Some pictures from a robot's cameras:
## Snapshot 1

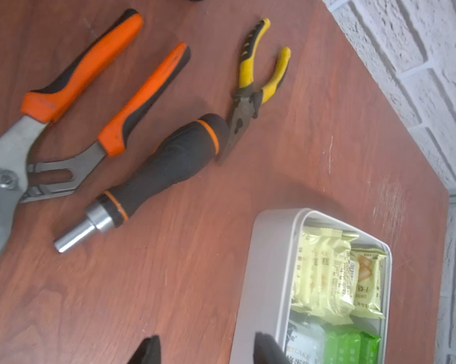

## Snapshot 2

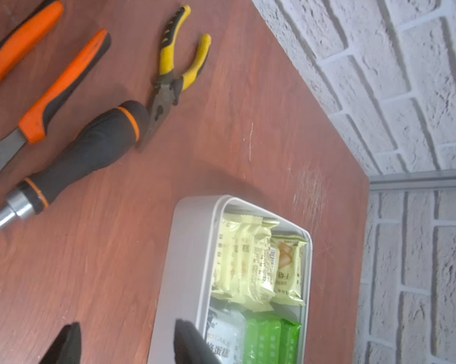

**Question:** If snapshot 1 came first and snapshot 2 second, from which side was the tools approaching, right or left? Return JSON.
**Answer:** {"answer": "right"}

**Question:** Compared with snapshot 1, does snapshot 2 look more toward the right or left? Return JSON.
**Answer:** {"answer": "right"}

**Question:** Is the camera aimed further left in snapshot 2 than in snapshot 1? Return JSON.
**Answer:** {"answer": "no"}

